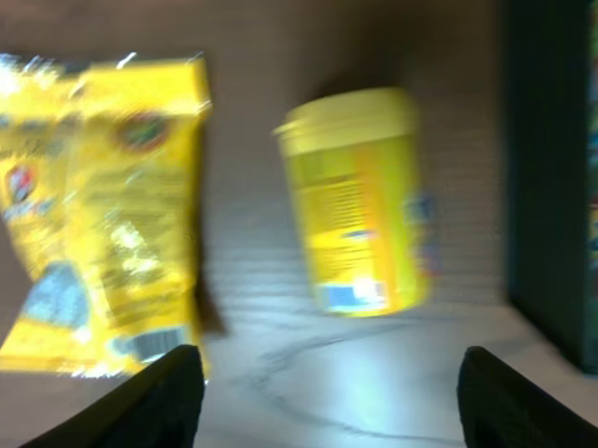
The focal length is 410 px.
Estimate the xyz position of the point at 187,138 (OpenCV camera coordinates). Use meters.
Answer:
(-0.055, -0.043, 0.206)

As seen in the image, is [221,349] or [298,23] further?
[221,349]

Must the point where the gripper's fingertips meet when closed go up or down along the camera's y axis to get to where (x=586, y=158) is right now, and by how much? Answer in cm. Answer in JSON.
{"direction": "up", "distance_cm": 5.7}

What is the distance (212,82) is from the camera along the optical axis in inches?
8.41

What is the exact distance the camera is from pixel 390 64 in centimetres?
20.1

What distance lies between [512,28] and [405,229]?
113mm

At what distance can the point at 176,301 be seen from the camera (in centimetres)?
20.0

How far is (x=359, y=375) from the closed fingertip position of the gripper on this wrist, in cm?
15.1

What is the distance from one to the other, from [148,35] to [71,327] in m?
0.151

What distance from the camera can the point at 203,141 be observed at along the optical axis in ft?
0.720

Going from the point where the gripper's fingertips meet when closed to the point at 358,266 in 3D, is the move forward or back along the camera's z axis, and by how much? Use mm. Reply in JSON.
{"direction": "forward", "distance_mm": 69}

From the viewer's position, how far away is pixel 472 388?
8.4cm

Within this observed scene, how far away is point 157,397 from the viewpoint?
0.075 m

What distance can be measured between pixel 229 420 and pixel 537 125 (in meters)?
0.233

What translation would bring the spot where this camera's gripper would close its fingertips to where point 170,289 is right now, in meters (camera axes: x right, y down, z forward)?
(-0.067, -0.003, 0.103)

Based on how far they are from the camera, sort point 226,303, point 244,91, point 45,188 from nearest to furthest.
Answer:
1. point 45,188
2. point 244,91
3. point 226,303

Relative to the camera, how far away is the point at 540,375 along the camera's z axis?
0.721ft

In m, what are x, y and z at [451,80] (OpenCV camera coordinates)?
(0.077, -0.072, 0.198)

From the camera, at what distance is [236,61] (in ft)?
0.690

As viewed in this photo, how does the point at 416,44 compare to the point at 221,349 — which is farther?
the point at 221,349

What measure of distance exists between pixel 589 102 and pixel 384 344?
0.155 metres

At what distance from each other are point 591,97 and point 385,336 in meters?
0.153

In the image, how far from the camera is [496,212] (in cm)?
20.7

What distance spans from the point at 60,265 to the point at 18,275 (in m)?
0.080

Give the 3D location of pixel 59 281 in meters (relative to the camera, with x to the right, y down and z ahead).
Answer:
(-0.112, 0.027, 0.196)

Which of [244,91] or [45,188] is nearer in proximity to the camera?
[45,188]

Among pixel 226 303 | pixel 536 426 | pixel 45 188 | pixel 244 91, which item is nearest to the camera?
pixel 536 426
